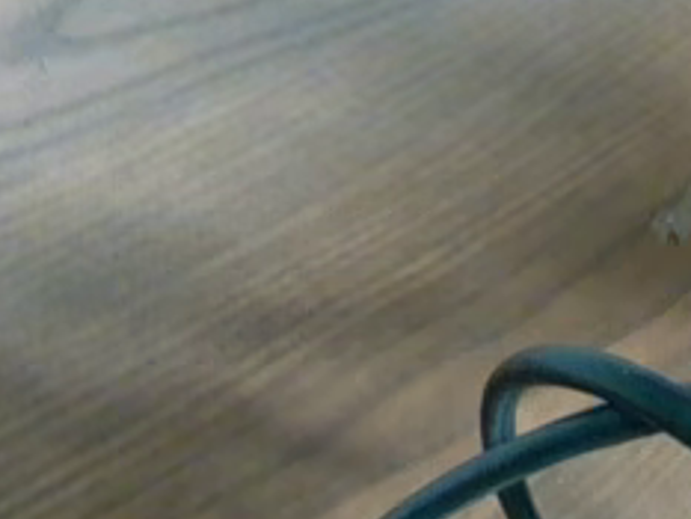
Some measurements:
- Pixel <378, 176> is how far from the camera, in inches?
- Close to 14.6 inches.
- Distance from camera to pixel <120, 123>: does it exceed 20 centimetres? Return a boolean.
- True
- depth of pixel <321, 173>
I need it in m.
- About 0.369 metres from the camera.
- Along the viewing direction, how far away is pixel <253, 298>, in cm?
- Around 33.5 centimetres.
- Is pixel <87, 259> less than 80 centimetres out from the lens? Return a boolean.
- True
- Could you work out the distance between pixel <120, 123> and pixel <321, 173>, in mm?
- About 75 millimetres.
